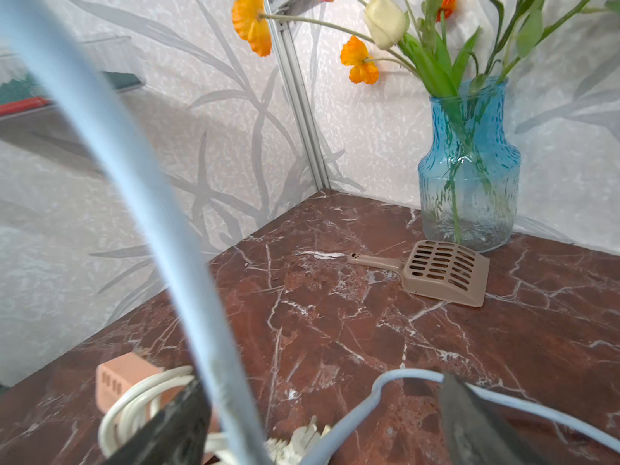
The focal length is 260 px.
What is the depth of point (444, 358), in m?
0.266
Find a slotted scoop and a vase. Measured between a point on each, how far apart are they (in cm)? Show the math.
Slotted scoop: pixel (441, 272), depth ≈ 33.0 cm
Vase: pixel (470, 167), depth ≈ 33.9 cm
Offset in the image plane ≈ 13.2 cm
Depth offset = 33.9 − 33.0 = 0.9 cm
Total distance = √(offset in the image plane² + depth offset²) = √(13.2² + 0.9²) = 13.2 cm
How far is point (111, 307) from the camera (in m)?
0.516
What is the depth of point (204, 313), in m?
0.072
